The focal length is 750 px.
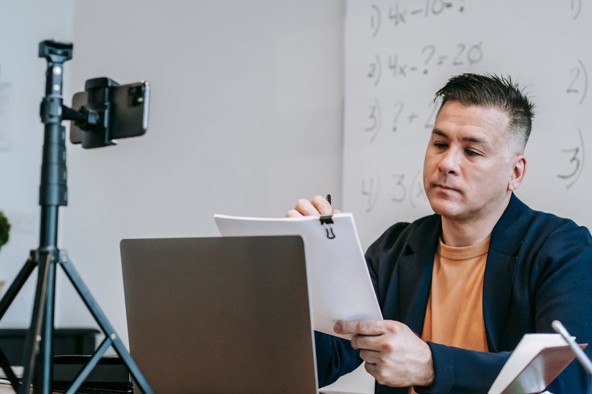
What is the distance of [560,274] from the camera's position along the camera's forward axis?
1.40 m

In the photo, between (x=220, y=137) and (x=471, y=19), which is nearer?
(x=471, y=19)

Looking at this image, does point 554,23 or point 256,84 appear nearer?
point 554,23

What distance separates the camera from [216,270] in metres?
0.95

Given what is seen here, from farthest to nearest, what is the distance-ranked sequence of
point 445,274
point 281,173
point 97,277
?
point 97,277, point 281,173, point 445,274

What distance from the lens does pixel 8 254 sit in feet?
10.4

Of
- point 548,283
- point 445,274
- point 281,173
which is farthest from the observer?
point 281,173

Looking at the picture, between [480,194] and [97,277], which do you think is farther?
[97,277]

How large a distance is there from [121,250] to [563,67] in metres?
1.47

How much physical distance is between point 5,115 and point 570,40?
7.44 feet

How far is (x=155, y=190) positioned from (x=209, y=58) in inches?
22.5

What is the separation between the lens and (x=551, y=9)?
2.10 meters

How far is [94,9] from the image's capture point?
3360mm

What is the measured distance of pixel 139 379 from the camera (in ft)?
2.96

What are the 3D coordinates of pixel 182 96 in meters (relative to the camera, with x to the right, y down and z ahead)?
(-0.44, -0.39, 2.98)

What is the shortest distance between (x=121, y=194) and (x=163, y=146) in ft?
1.00

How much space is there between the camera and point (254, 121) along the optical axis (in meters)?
2.74

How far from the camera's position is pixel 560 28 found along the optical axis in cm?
208

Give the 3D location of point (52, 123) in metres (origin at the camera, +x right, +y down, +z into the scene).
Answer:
(-0.28, -0.08, 0.87)

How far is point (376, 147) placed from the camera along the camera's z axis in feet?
7.87

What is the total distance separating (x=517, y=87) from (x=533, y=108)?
7cm

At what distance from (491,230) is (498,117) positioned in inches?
10.0

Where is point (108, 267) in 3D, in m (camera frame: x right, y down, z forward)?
(-0.78, 0.29, 3.17)
